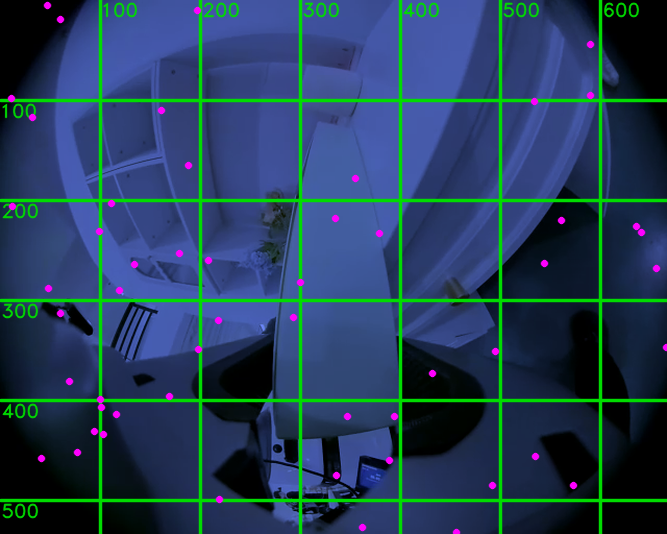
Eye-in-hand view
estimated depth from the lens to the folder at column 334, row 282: 8.2 cm
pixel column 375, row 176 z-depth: 10.7 cm
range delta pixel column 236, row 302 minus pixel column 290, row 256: 123.7 cm
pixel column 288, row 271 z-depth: 8.2 cm
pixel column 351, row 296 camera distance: 7.9 cm
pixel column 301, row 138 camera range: 48.0 cm
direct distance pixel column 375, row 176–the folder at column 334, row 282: 8.4 cm
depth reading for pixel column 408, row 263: 10.9 cm
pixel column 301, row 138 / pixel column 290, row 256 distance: 60.5 cm
